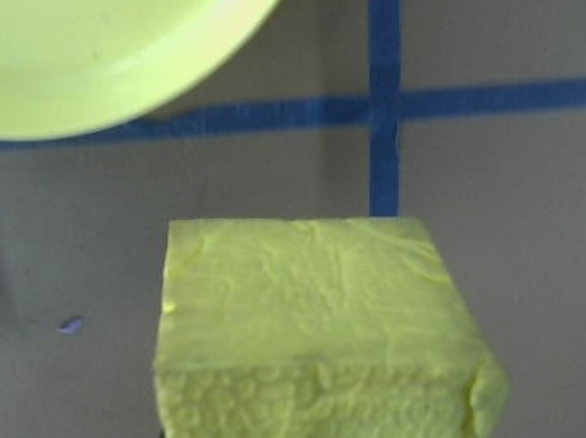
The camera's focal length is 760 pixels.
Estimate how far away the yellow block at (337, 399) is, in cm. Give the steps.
Real span ≈ 6.0 cm
Edge pixels: (158, 399), (503, 399)
Apparent span = 503 − 158 = 345 px
Depth = focal length × real span / apparent span = 760 × 6.0 / 345 = 13.2 cm
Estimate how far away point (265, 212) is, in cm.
27.3
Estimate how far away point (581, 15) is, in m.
0.255
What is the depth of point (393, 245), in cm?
16.4
